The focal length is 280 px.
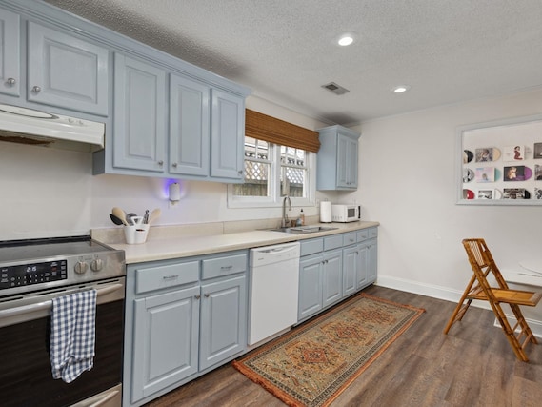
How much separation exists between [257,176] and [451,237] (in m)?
2.60

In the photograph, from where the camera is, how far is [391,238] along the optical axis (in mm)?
4220

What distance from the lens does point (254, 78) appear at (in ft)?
9.49

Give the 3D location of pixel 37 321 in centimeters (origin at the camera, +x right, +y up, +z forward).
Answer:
(-108, -55, 126)

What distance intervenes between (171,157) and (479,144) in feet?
11.7

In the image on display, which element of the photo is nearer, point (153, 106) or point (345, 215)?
point (153, 106)

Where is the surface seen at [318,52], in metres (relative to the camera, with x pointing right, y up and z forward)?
(0.40, 1.26, 2.40)

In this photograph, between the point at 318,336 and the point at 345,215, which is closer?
the point at 318,336

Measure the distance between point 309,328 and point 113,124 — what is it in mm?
2455

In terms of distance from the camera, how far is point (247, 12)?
74.2 inches

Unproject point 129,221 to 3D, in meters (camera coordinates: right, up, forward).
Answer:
(-1.08, -0.14, 2.11)

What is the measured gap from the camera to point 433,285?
152 inches

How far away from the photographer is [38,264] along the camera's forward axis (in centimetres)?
126

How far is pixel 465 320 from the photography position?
3.15 metres

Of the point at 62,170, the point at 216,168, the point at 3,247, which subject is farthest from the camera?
the point at 216,168

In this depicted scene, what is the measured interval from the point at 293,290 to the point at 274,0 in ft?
7.42

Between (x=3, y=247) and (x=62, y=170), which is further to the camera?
(x=62, y=170)

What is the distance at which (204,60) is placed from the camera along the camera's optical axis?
251cm

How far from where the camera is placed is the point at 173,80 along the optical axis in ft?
6.82

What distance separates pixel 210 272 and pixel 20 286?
103 cm

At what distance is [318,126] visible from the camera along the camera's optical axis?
4.25 meters

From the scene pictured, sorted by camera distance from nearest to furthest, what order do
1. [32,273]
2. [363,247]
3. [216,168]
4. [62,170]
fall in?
[32,273]
[62,170]
[216,168]
[363,247]

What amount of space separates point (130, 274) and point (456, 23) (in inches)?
106
